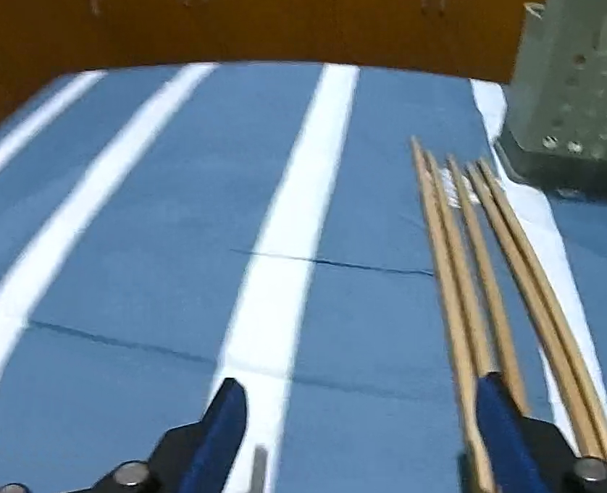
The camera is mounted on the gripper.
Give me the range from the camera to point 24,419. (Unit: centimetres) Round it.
approximately 15 cm
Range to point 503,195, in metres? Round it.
approximately 0.24 m
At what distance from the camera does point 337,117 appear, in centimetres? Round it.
approximately 32 cm
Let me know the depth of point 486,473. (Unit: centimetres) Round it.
approximately 13 cm
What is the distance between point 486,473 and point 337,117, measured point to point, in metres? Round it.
approximately 0.26 m
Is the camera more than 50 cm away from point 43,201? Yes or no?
no
